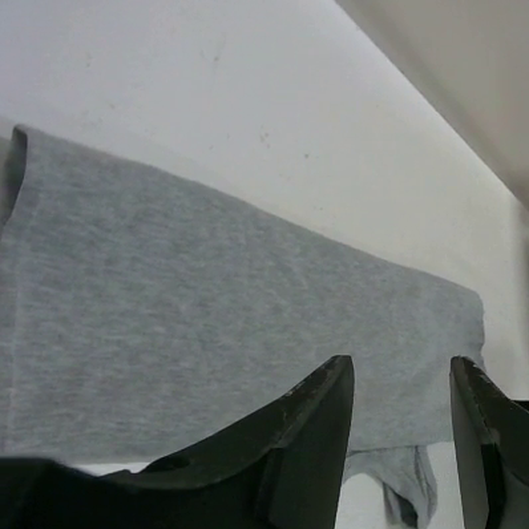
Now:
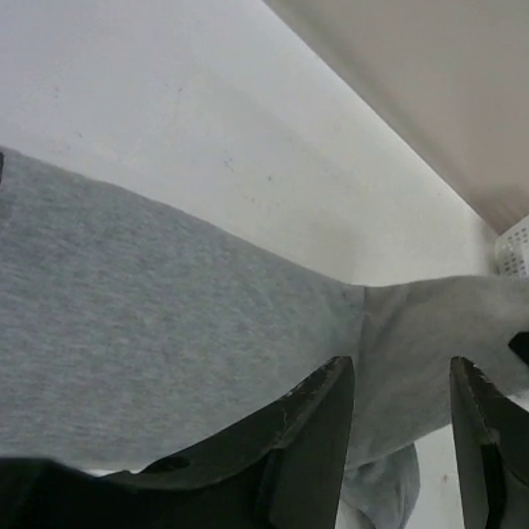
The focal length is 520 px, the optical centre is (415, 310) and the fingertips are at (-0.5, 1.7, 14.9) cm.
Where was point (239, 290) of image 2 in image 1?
[274, 270]
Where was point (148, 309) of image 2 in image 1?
[183, 294]
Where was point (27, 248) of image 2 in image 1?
[57, 237]
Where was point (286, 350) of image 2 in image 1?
[321, 331]
